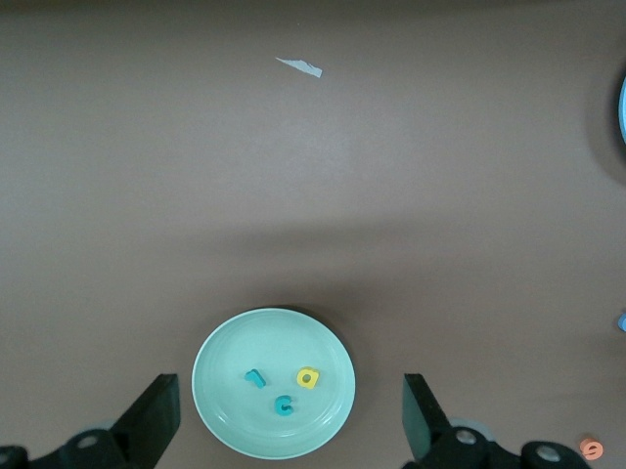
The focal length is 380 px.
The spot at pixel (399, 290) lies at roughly 47cm from the camera.
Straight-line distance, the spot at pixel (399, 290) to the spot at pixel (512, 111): 25cm.
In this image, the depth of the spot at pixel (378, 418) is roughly 49cm.
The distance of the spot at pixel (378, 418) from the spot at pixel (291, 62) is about 45cm.
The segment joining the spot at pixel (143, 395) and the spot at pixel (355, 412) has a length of 41cm.
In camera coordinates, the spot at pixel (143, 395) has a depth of 13cm.
